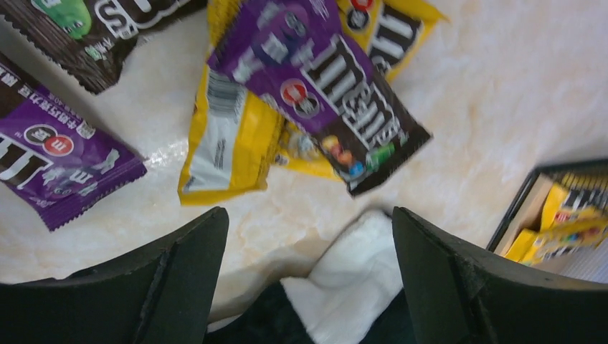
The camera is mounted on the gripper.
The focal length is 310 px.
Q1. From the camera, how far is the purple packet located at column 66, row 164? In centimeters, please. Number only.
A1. 15.6

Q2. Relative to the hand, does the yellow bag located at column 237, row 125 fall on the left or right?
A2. left

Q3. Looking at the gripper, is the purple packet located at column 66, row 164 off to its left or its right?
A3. left

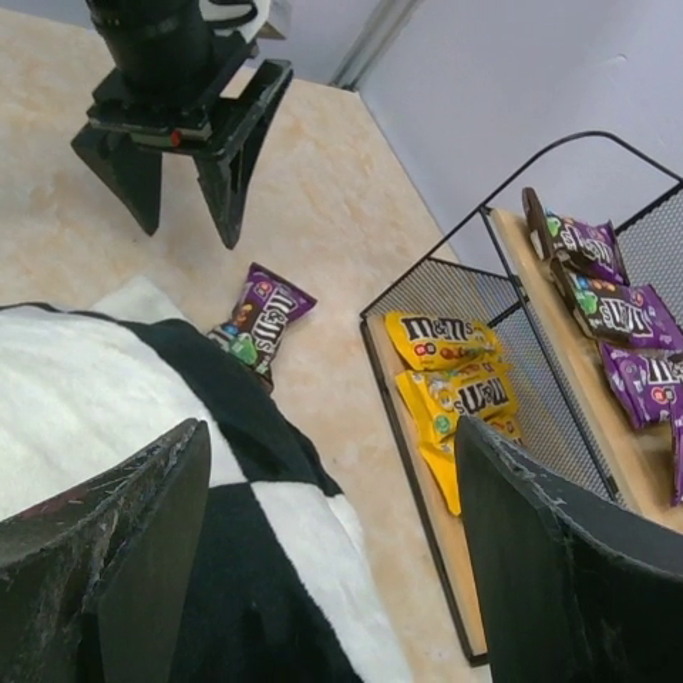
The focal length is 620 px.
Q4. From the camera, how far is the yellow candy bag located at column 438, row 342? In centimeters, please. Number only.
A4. 56.1

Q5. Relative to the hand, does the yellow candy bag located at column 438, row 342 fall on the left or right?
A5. right

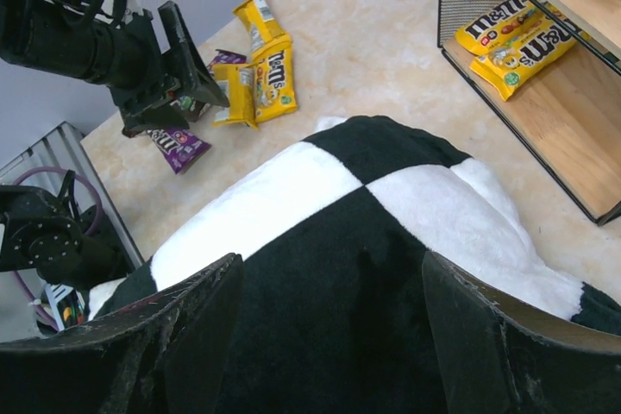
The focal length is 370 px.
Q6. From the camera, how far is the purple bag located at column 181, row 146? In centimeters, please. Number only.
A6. 51.9

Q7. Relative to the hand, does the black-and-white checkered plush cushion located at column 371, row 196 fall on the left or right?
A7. right

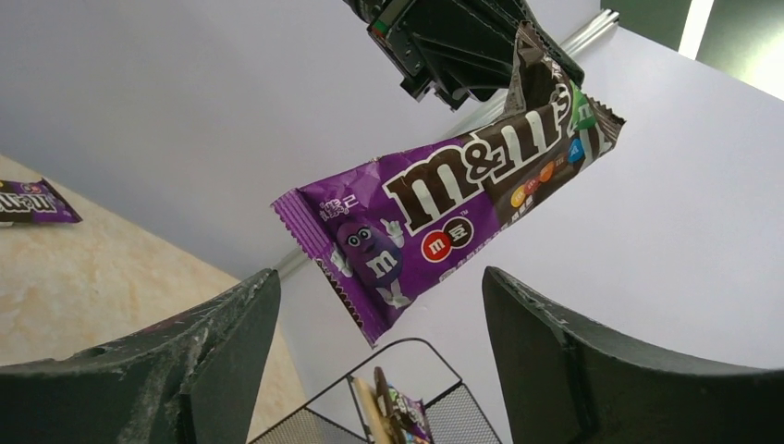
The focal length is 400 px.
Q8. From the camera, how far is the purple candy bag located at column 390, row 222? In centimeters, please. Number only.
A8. 12.7

